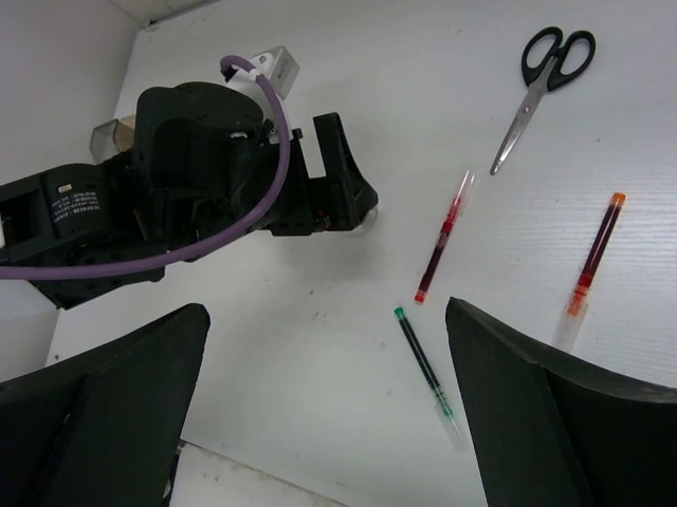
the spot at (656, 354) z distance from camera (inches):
12.6
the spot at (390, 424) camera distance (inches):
16.0
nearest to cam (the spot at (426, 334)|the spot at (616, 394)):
spot at (616, 394)
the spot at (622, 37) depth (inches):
15.2
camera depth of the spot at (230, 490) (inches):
18.8
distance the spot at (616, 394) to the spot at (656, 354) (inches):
12.9
